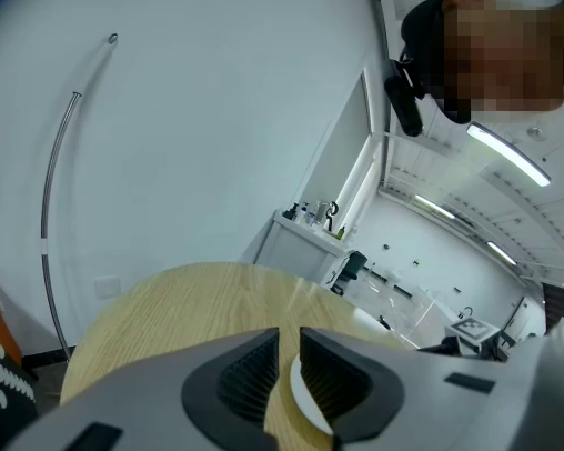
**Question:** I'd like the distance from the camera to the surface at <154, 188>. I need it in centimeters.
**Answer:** 47.9 cm.

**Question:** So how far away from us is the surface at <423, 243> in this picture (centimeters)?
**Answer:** 384.4 cm.

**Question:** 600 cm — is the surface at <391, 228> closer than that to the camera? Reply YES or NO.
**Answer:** YES.

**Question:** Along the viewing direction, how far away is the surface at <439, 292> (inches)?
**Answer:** 138.6 in.

